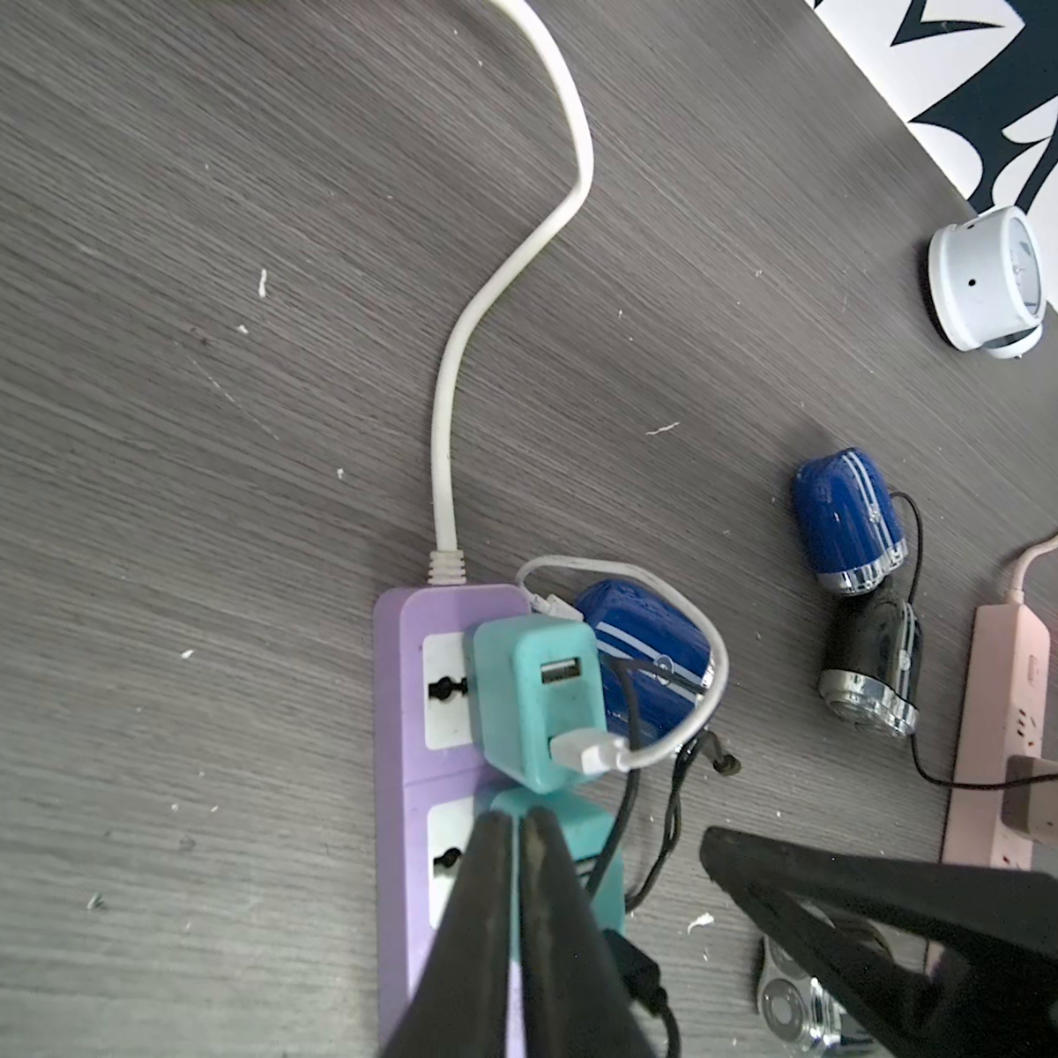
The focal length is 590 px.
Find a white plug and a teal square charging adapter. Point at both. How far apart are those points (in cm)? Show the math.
White plug: at (587, 751), depth: about 15.2 cm
Teal square charging adapter: at (533, 655), depth: about 15.7 cm
Difference across the image: about 2.6 cm
Depth difference = 15.7 - 15.2 = 0.5 cm
Total distance = sqrt(difference across the image^2 + depth difference^2) = sqrt(2.6^2 + 0.5^2) = 2.6 cm
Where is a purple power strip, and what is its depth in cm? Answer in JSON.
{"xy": [434, 773], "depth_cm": 17.8}
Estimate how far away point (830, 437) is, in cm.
35.8
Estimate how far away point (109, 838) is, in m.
0.167
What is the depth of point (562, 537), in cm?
25.5
